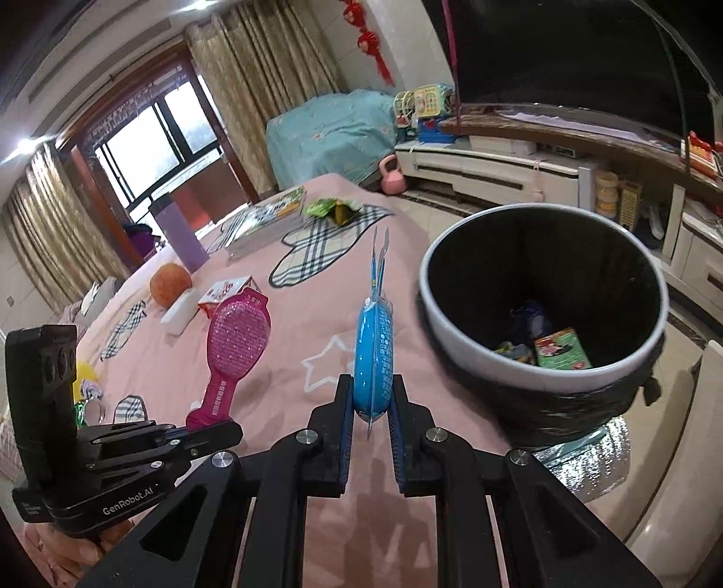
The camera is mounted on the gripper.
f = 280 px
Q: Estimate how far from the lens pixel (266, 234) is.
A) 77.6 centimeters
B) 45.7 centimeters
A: B) 45.7 centimeters
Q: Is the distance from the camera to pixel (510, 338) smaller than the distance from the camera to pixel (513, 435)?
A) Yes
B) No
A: B) No
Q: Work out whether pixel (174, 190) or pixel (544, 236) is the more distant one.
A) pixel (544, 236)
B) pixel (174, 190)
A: B) pixel (174, 190)
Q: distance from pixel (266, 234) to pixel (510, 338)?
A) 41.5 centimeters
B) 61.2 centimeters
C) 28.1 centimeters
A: A) 41.5 centimeters
